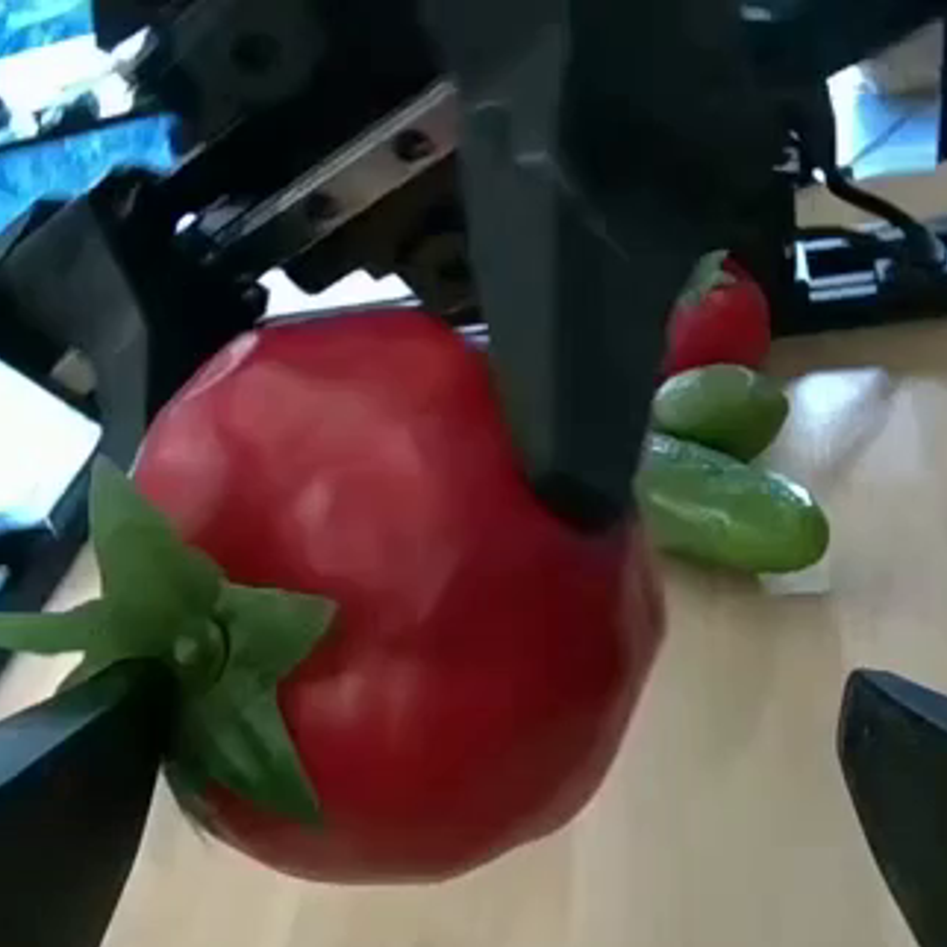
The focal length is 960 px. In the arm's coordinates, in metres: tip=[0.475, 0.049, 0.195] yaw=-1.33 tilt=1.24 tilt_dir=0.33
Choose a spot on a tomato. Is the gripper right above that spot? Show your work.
Tomato: at (389, 589)
Going straight down, the gripper lands at: (513, 704)
Offset right in the picture ≈ -0.008 m
Offset up in the picture ≈ -0.002 m
Picture right, in the arm's axes = (cos(yaw), sin(yaw)) = (cos(-1.33), sin(-1.33)) = (0.238, -0.971)
Picture up, in the arm's axes = (-sin(yaw), cos(yaw)) = (0.971, 0.238)
Move = offset right × picture right + offset up × picture up = -0.008 × (0.238, -0.971) + (-0.002) × (0.971, 0.238) = (-0.004, 0.007) m
Target = tip + move = (0.475, 0.049) + (-0.004, 0.007) = (0.471, 0.056) m
Length of the move = √((-0.004)² + 0.007²) = 0.008 m
Lined up (within 0.02 m)? 0.008 < 0.02, so yes
